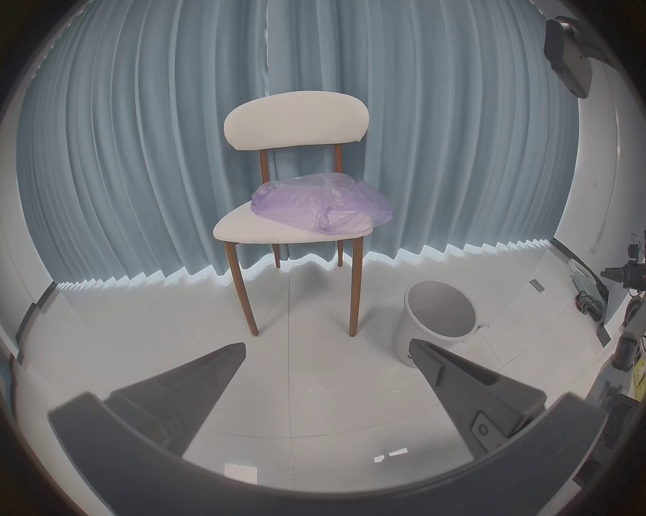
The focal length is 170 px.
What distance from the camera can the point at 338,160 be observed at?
1.934 ft

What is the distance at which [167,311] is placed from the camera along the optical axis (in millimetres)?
651

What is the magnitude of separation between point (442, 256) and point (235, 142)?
4.131ft

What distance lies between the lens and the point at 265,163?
58.1 centimetres

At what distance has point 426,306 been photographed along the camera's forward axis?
52.9cm

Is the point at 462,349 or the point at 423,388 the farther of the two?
the point at 462,349

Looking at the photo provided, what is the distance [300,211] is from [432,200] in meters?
0.745

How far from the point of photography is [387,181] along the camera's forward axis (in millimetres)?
721

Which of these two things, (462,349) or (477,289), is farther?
(477,289)

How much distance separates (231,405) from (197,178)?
84.3 cm

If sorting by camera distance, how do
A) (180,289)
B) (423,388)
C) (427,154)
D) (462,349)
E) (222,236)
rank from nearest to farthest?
(222,236) → (423,388) → (462,349) → (427,154) → (180,289)

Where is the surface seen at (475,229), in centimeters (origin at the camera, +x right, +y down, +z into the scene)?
(102.8, -19.3, 92.3)

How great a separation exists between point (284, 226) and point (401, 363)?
57.3 centimetres

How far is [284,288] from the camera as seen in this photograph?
2.664 feet

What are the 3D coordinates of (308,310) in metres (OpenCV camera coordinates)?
(-0.058, 0.216, 0.713)

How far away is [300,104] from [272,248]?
66.0 centimetres

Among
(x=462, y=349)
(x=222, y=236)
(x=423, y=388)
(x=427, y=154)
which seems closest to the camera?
(x=222, y=236)

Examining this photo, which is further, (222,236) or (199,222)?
(199,222)

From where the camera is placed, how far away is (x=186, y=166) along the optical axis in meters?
0.534

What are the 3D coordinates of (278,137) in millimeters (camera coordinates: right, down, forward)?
(-142, -390, 483)

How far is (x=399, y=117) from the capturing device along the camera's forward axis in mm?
541

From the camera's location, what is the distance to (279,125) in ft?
1.470

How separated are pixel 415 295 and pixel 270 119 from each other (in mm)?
714
